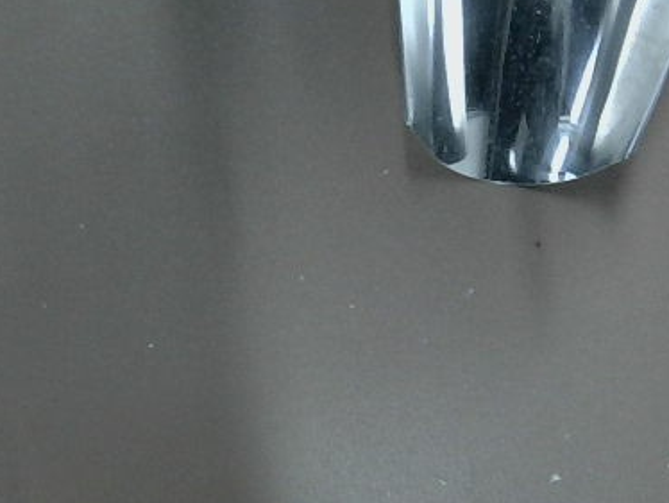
**Give me the range from the camera to the metal scoop located at x=569, y=22. Measure in centimetres.**
24 centimeters

**Distance between the metal scoop located at x=569, y=22 and the spot at x=172, y=38 please
Measure in centimetres.**
12 centimeters

**How far apart are the spot at x=152, y=357 and the spot at x=287, y=494 in real space, point to point? Measure in centimetres.**
7 centimeters

**How far away from the viewer does the spot at x=152, y=357 sit? Measure in centimetres.**
28 centimeters

**Could you check if the spot at x=8, y=178 is closer to the camera than 40 centimeters? Answer yes or no.**
Yes

**how far away is the spot at x=181, y=47 from the camera in this shot
Measure in centimetres.**
27 centimeters

